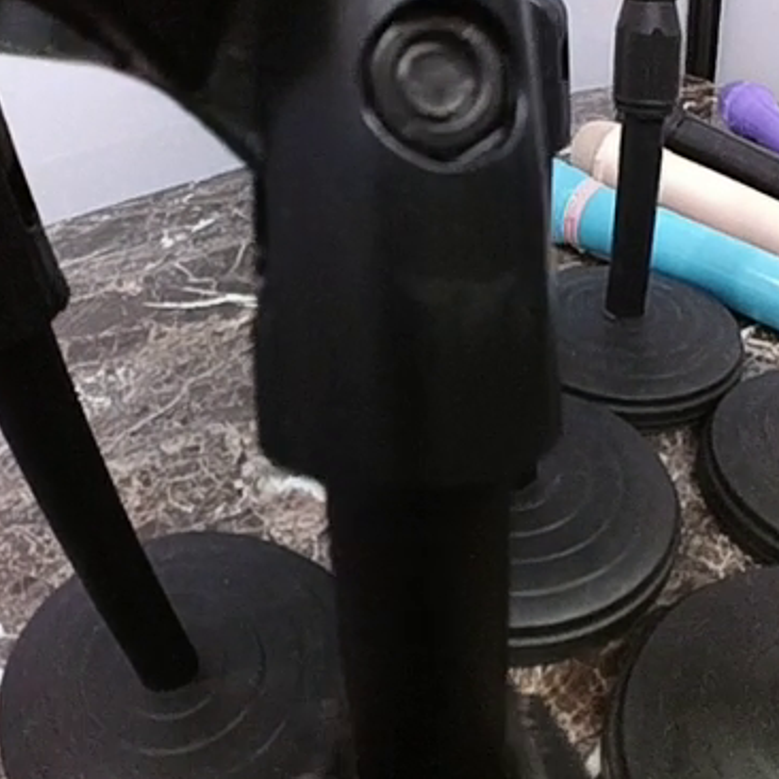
> Robot, how far are your fingertips from the stand at (169, 711)? No need to be exact. Spell it out.
ten centimetres
